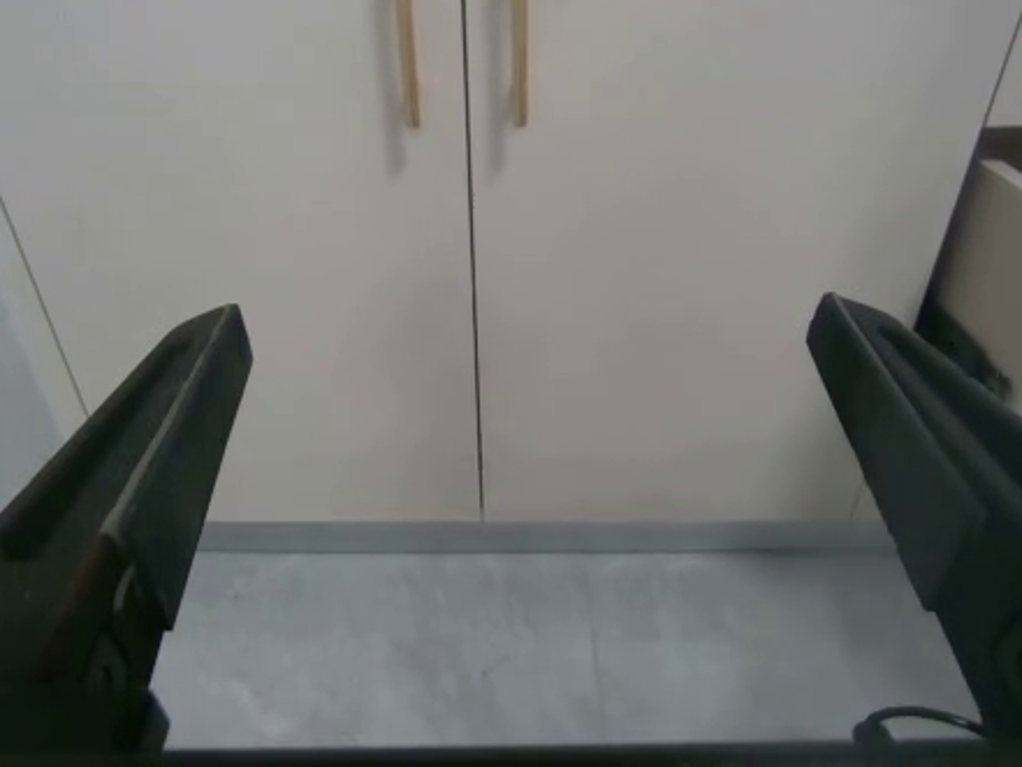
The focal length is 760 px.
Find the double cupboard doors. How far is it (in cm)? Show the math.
Pixel: (480, 209)
Edge pixels: (15, 227), (944, 227)
Apparent span = 944 − 15 = 929 px
True span ≈ 76.9 cm
Distance from the camera = focal length × true span ÷ apparent span = 760 × 76.9 ÷ 929 = 62.9 cm
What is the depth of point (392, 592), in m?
0.88
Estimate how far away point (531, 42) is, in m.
0.54
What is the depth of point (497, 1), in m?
0.52
